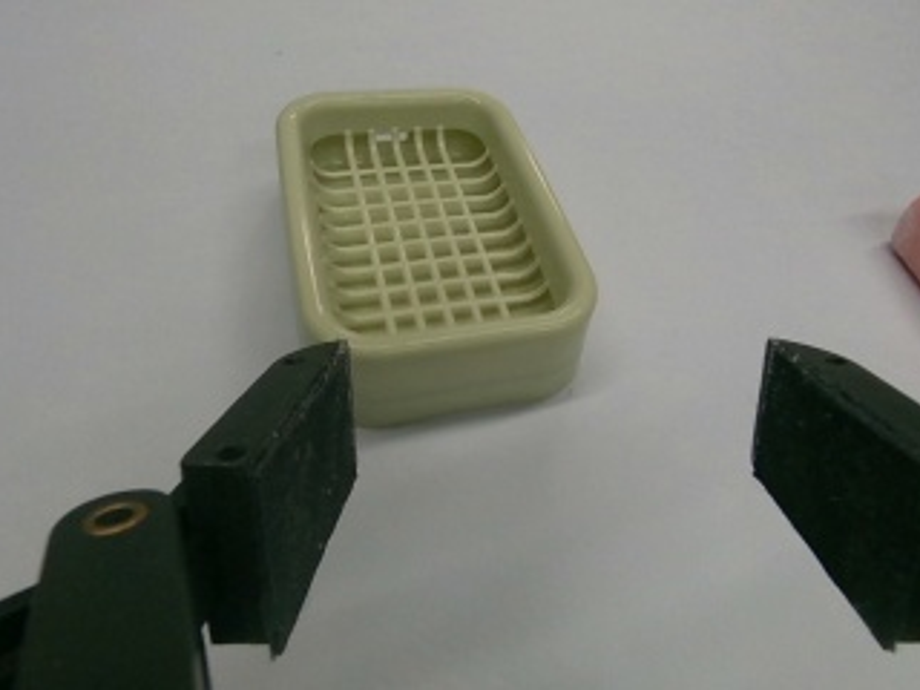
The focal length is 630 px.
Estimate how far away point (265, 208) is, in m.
0.231
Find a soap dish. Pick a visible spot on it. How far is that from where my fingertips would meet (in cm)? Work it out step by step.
Where the fingertips would meet: pixel (545, 386), depth ≈ 11.4 cm
Soap dish: pixel (444, 271), depth ≈ 20.5 cm
Forward = object depth − fingertip depth = 20.5 − 11.4 = 9.1 cm
Right of the fingertips ≈ -2.5 cm
Down from the fingertips ≈ -3.2 cm
Straight-line distance = √(forward² + right² + down²) = √(9.1² + (-2.5)² + (-3.2)²) = 10.0 cm
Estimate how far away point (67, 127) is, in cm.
24.5
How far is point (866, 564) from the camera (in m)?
0.077
